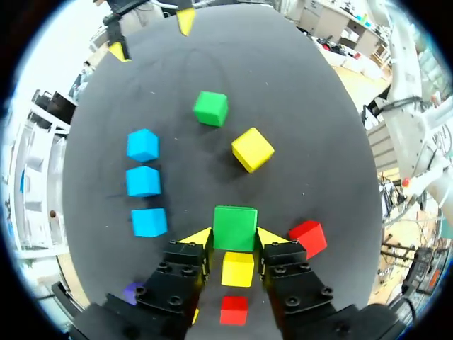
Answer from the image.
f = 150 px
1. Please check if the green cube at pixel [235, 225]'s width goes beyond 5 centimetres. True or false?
False
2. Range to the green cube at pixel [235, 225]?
Approximately 10.2 centimetres
